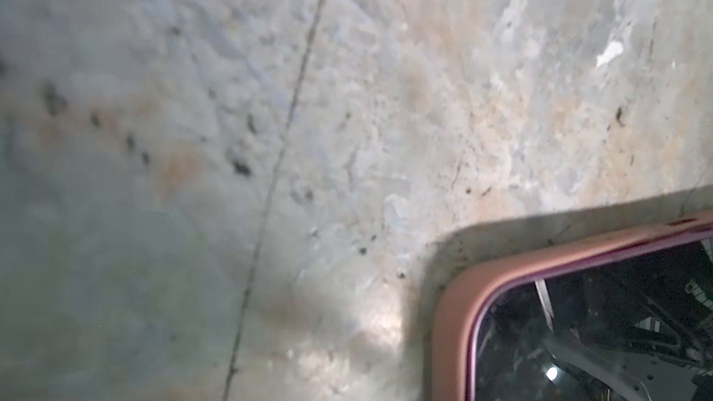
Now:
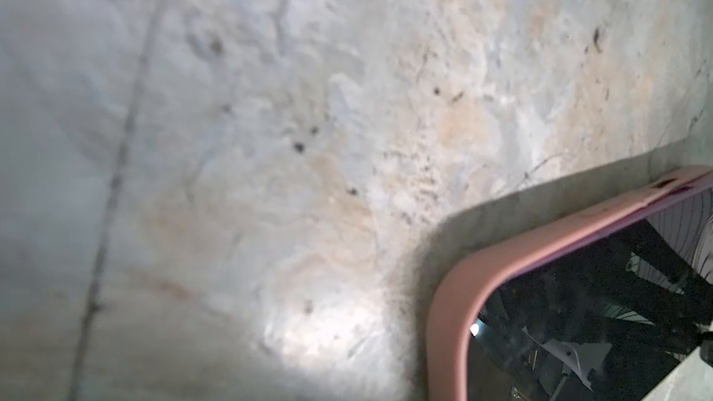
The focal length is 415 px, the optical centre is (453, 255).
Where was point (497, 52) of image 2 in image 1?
[521, 150]
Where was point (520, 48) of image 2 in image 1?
[542, 141]
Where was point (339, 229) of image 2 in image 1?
[391, 304]
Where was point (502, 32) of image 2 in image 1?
[525, 133]
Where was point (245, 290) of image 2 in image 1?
[324, 353]
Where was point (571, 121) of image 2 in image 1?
[594, 189]
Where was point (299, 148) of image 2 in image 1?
[362, 251]
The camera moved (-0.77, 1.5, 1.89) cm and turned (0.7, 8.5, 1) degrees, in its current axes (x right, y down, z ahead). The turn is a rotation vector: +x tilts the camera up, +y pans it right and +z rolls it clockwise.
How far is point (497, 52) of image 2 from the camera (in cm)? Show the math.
In image 1: (521, 150)
Lens distortion: small, but non-square pixels can throw off triangulation
Estimated depth ≈ 8.2 cm
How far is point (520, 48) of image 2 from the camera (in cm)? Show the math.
In image 1: (542, 141)
Lens distortion: small, but non-square pixels can throw off triangulation
Estimated depth ≈ 8.7 cm
